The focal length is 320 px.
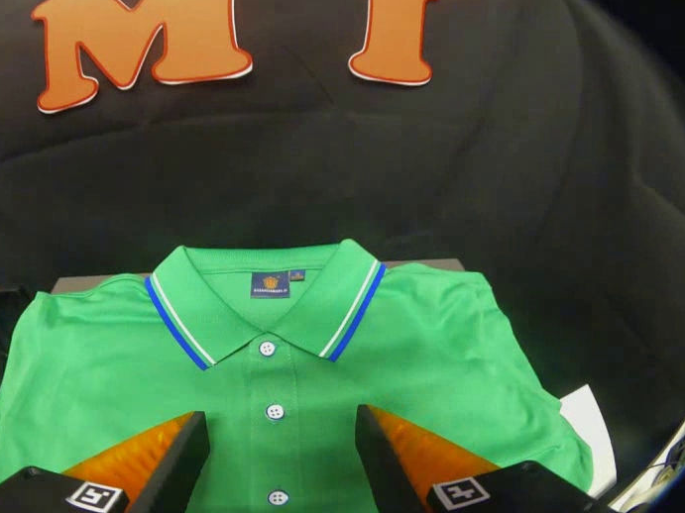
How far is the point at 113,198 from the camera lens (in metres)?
0.388

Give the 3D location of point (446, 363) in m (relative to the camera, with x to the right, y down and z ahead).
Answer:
(0.064, 0.070, 0.171)

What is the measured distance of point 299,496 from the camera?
97mm

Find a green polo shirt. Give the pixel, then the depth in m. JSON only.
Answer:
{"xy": [275, 394], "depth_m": 0.142}

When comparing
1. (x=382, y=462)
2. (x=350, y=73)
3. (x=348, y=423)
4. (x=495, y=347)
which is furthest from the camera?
(x=350, y=73)

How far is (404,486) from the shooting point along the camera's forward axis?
68 mm

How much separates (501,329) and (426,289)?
0.212 ft

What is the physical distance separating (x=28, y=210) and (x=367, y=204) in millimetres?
588

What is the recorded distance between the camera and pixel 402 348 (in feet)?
0.584

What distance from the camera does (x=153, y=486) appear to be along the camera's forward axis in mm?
55

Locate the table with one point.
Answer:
[587, 413]

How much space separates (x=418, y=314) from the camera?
0.658ft

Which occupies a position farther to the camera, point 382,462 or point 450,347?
point 450,347

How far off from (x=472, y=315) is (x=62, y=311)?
0.289m

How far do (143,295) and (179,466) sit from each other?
0.487 ft

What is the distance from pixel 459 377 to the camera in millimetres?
164

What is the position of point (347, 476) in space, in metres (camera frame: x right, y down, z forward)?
(0.008, 0.110, 0.109)

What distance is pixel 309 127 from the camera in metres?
0.415
